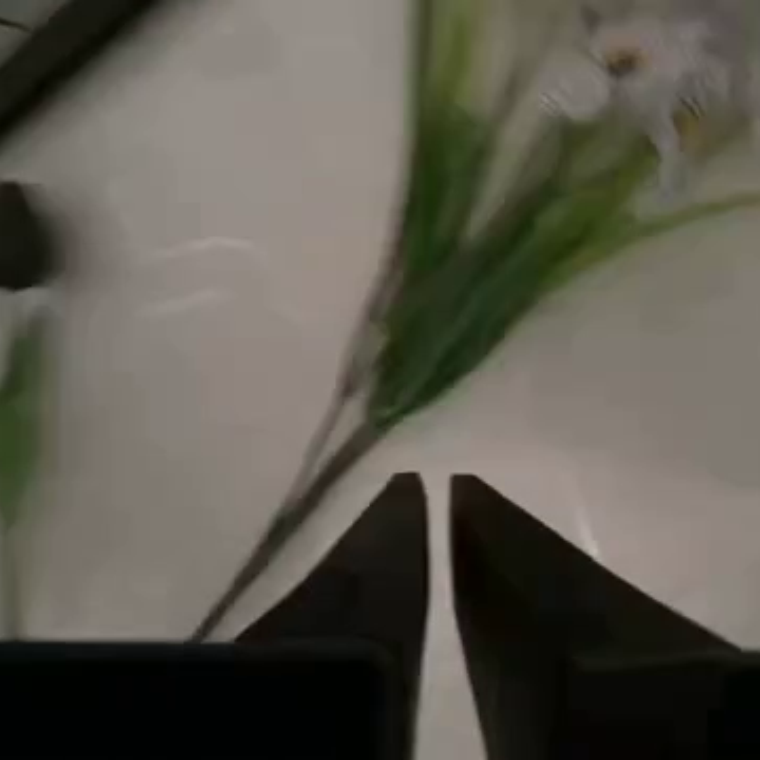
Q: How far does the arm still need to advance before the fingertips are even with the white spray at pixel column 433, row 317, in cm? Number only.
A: 13.3
